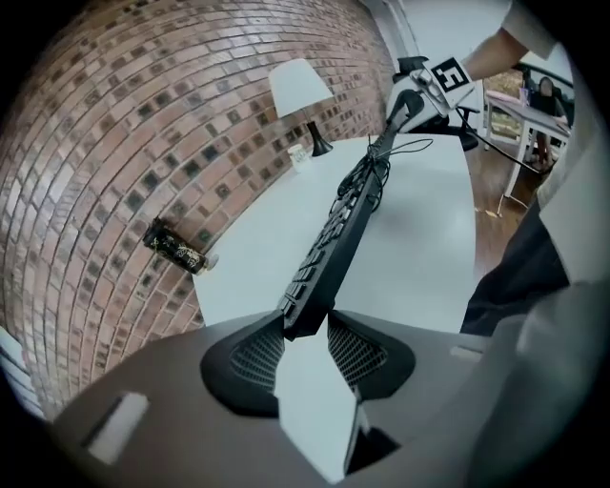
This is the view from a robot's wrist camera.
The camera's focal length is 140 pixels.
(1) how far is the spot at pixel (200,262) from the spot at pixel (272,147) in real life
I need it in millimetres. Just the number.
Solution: 495
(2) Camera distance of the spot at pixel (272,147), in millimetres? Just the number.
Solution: 509
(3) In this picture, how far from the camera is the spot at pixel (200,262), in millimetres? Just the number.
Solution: 374
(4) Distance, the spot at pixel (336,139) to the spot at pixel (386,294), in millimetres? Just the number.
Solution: 897
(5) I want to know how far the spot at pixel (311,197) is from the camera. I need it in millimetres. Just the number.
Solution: 365
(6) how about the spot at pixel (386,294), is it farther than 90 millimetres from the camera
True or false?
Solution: True.
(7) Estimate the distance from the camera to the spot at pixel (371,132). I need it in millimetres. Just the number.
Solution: 1004
